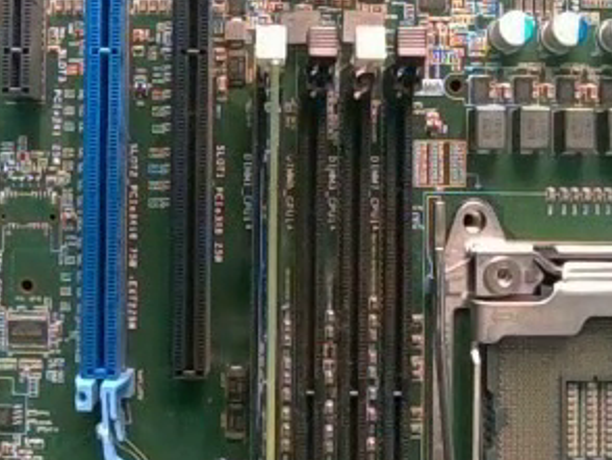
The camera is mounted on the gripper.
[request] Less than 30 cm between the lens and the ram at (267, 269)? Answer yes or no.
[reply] Yes.
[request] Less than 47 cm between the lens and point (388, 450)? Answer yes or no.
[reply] Yes.
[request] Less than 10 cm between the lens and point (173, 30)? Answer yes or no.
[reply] No.
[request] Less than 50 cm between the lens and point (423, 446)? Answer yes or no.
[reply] Yes.
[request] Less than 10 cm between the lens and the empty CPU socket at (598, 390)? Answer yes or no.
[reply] No.
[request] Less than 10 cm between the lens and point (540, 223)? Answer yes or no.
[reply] No.
